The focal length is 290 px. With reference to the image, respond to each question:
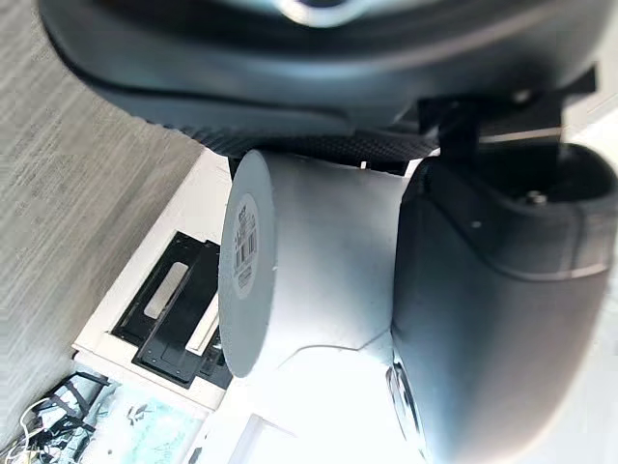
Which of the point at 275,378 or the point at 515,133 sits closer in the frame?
the point at 515,133

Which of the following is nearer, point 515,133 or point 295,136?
point 515,133

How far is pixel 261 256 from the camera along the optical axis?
7.0 cm

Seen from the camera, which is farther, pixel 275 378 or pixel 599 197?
pixel 275 378

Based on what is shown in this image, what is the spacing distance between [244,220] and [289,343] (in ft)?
0.125

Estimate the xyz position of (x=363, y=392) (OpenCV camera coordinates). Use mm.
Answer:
(10, 35, 71)

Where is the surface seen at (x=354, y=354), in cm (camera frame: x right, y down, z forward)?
(0.7, 2.4, 6.6)

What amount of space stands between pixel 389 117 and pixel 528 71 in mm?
20

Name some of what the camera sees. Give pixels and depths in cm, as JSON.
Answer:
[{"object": "cup", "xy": [309, 261], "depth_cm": 6.5}]

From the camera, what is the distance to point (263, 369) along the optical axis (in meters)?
0.067

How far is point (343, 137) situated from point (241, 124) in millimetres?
24

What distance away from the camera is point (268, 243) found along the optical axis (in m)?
0.067

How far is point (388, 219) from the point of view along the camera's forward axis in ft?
0.246

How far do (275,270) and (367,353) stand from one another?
2.8 cm

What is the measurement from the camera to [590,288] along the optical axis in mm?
42

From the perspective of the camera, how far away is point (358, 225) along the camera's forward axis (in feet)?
0.234

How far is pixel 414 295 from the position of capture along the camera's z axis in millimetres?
60

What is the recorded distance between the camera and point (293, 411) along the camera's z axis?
74 mm
